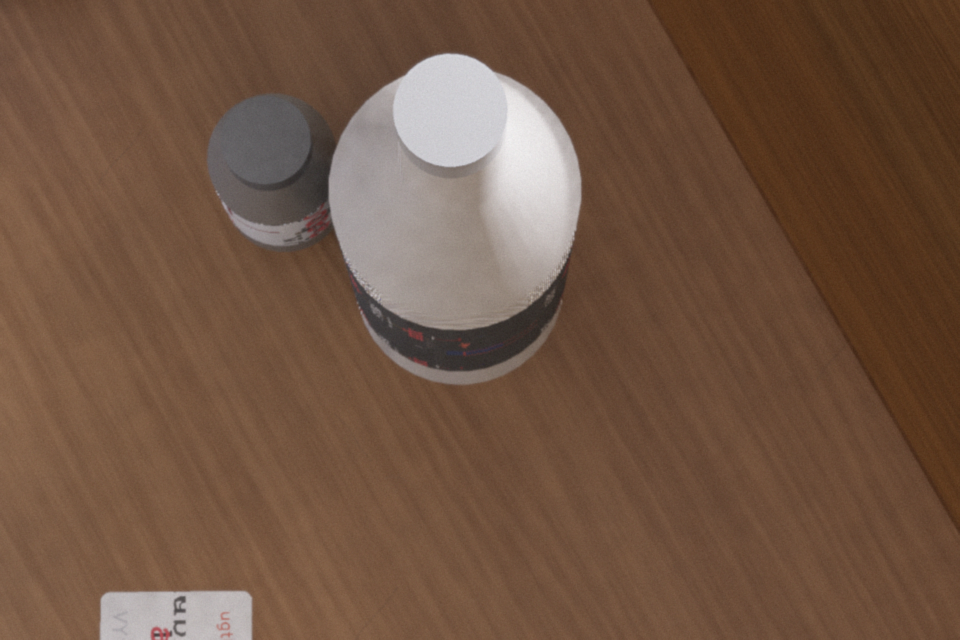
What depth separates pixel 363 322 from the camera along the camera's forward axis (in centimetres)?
105.6

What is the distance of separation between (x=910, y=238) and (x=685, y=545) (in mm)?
162

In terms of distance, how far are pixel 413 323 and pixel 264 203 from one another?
0.335 feet

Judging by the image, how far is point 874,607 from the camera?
3.416ft

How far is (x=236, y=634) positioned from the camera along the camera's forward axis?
103.9cm

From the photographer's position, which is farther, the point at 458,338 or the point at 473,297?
the point at 458,338

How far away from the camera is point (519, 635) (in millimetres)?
1040

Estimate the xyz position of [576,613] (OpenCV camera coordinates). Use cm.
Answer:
(3.5, 10.5, 104.1)

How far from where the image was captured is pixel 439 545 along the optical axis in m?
1.045

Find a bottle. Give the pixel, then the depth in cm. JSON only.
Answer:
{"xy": [456, 219], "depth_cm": 82.4}

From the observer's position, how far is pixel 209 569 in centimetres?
104.3

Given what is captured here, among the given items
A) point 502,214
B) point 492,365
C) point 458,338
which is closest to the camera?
point 502,214

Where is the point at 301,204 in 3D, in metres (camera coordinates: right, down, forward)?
(-0.061, -0.039, 0.989)

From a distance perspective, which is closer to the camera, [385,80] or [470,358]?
[470,358]

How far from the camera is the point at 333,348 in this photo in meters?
1.054

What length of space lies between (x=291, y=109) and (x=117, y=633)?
207mm

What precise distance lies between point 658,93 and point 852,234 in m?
0.179

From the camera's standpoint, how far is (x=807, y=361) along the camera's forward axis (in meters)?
1.053
